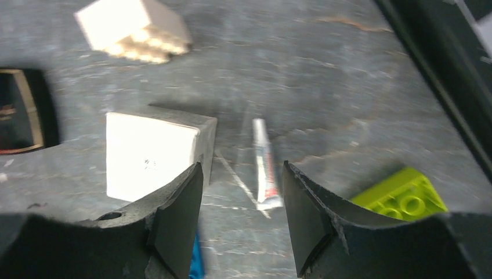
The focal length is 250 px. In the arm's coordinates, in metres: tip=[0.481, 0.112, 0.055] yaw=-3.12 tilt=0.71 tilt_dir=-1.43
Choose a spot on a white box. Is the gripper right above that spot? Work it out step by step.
White box: pixel (151, 154)
Going straight down, the gripper lands at: (248, 152)
Gap right in the image ~ -0.054 m
Gap up in the image ~ 0.009 m
Image right, in the arm's axes = (cos(yaw), sin(yaw)) = (cos(-3.12), sin(-3.12)) = (-1.000, -0.022)
Image up, in the arm's axes = (-sin(yaw), cos(yaw)) = (0.022, -1.000)
Move = gap right * image right + gap up * image up = -0.054 * (-1.000, -0.022) + 0.009 * (0.022, -1.000) = (0.054, -0.008) m
Target = tip + move = (0.481, 0.112) + (0.054, -0.008) = (0.535, 0.104) m
Length of the move = sqrt(0.054**2 + (-0.008)**2) = 0.055 m
Lined up (within 0.02 m)? 0.055 >= 0.02, so no
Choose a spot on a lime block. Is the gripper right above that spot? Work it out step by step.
Lime block: pixel (406, 197)
Going straight down, the gripper lands at: (248, 152)
Gap right in the image ~ 0.107 m
Gap up in the image ~ -0.023 m
Image right, in the arm's axes = (cos(yaw), sin(yaw)) = (cos(-3.12), sin(-3.12)) = (-1.000, -0.022)
Image up, in the arm's axes = (-sin(yaw), cos(yaw)) = (0.022, -1.000)
Move = gap right * image right + gap up * image up = 0.107 * (-1.000, -0.022) + (-0.023) * (0.022, -1.000) = (-0.108, 0.021) m
Target = tip + move = (0.481, 0.112) + (-0.108, 0.021) = (0.373, 0.133) m
Length of the move = sqrt((-0.108)**2 + 0.021**2) = 0.110 m
Lined up (within 0.02 m)? 0.110 >= 0.02, so no
